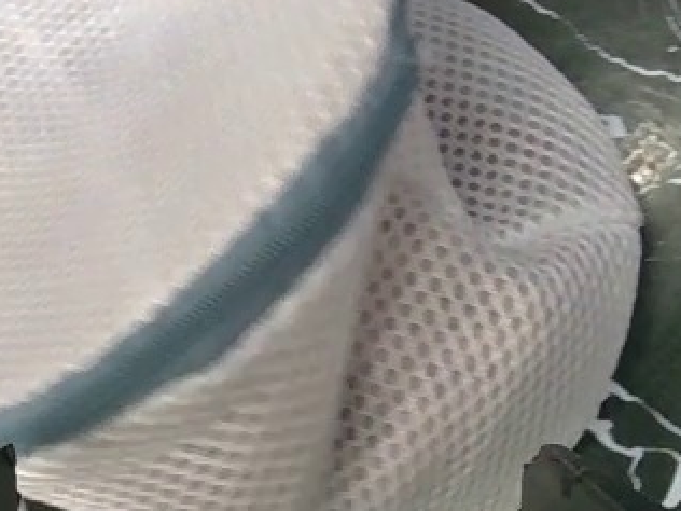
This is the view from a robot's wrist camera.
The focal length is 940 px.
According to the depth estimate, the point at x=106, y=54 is 21.8 cm from the camera.
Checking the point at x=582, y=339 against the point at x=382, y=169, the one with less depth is the point at x=382, y=169.
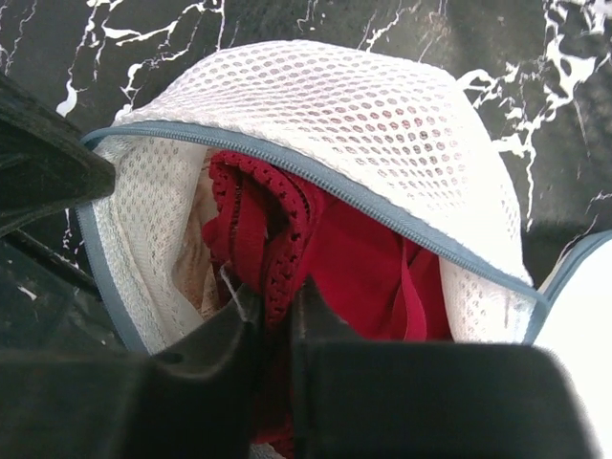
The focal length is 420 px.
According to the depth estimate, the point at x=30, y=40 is 23.4 cm from the camera.
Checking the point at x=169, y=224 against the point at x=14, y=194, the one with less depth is the point at x=14, y=194.
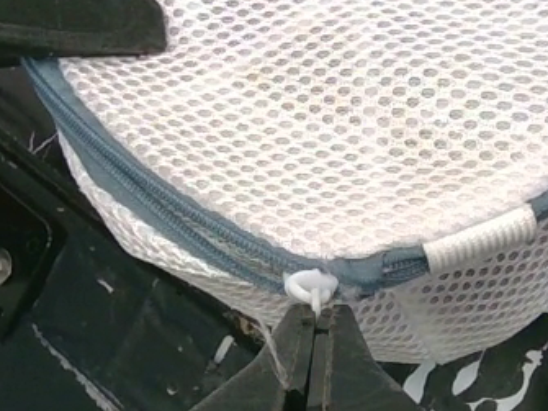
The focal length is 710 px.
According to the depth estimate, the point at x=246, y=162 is 16.4 cm from the camera.
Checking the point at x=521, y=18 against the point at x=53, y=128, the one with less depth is the point at x=521, y=18.
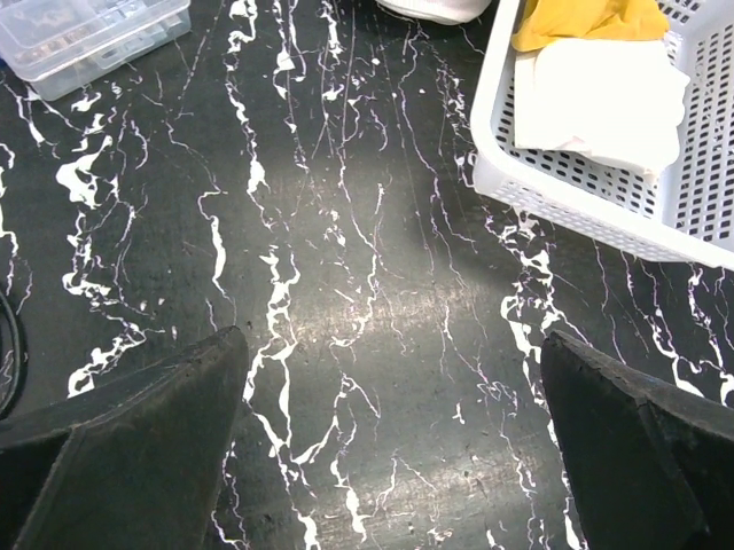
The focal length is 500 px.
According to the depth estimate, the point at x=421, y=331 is 38.9 cm from the camera.
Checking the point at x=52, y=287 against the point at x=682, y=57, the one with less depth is the point at x=52, y=287.
